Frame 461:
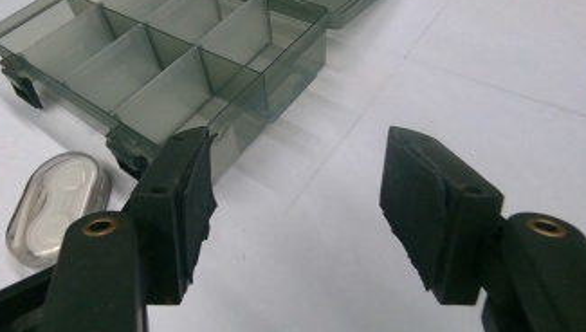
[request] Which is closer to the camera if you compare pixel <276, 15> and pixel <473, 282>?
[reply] Pixel <473, 282>.
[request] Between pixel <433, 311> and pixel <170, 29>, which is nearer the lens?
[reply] Pixel <433, 311>.
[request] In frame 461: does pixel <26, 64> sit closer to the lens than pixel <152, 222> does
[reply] No.
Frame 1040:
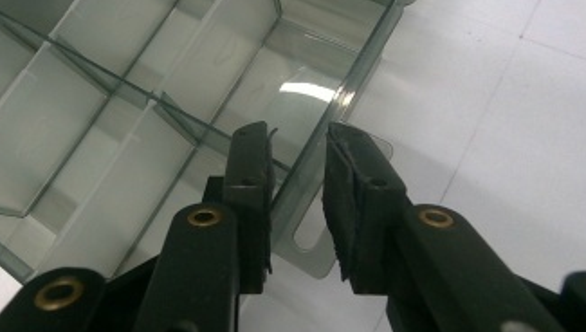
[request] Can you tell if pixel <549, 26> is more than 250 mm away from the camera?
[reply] No.
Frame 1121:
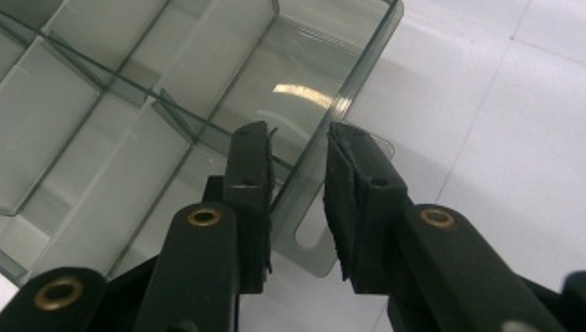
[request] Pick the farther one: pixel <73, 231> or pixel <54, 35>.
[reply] Pixel <54, 35>.
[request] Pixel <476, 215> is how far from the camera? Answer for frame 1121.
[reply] ~138 mm.
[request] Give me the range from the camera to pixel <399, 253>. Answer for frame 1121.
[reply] ~75 mm.
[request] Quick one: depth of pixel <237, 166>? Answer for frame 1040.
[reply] ~81 mm.
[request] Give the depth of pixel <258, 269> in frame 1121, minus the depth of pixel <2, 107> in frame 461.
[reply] -182 mm.
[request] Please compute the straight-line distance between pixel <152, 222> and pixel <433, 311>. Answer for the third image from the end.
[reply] ~138 mm.
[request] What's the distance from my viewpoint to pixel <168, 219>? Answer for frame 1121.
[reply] ~145 mm.
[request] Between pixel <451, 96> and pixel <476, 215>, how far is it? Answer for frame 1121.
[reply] ~44 mm.
